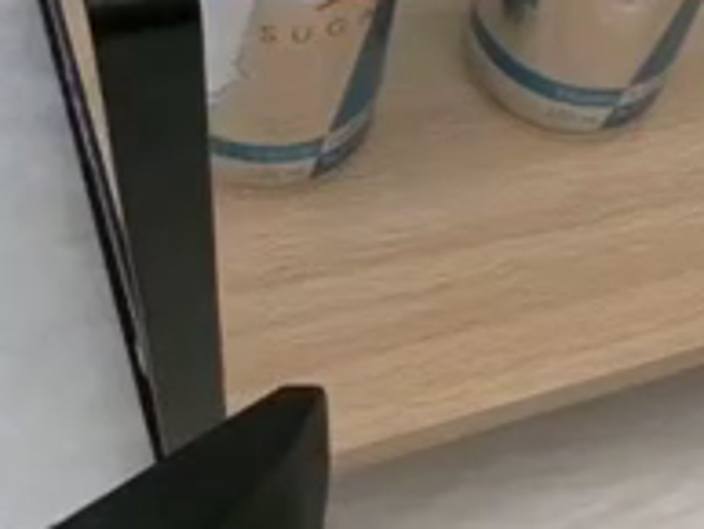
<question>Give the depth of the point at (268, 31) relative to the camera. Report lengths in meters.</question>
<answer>0.217 meters</answer>
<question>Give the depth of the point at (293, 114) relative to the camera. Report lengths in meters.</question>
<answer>0.241 meters</answer>
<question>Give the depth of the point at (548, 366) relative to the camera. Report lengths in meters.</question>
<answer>0.250 meters</answer>
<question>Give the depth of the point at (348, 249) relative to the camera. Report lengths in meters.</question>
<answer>0.260 meters</answer>
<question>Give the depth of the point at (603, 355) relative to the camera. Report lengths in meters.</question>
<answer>0.252 meters</answer>
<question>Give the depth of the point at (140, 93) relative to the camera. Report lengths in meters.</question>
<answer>0.125 meters</answer>
